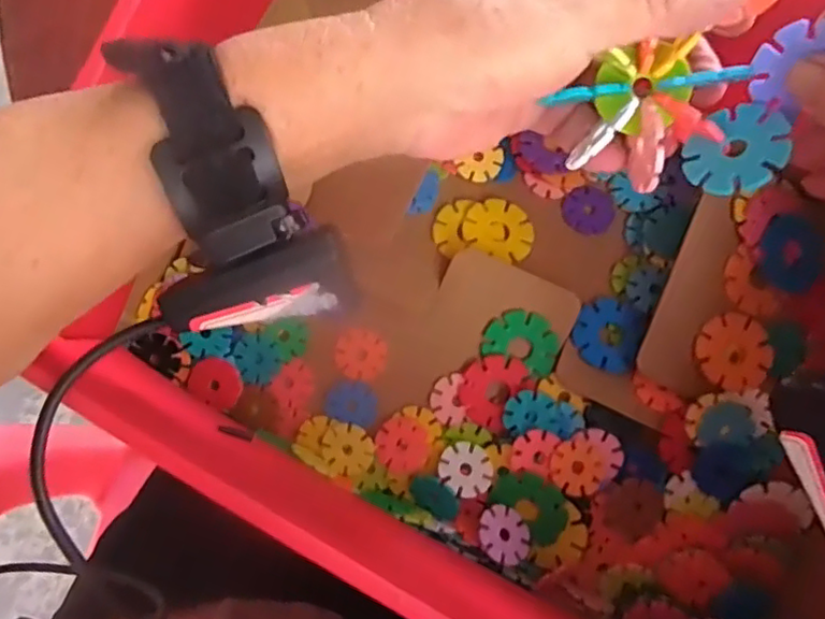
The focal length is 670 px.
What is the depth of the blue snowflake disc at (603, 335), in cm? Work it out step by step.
Edge pixels: (619, 300), (595, 368)
Physical size ≈ 4.2 cm
Size in the image = sqrt((619 - 595)^2 + (368 - 300)^2) = 72 px
Distance = focal length * physical size / size in the image = 670 * 4.2 / 72 = 39.1 cm
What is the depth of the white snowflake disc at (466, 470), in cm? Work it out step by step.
Edge pixels: (465, 441), (465, 499)
Physical size ≈ 3.4 cm
Size in the image = 499 - 441 = 58 px
Distance = focal length * physical size / size in the image = 670 * 3.4 / 58 = 39.3 cm
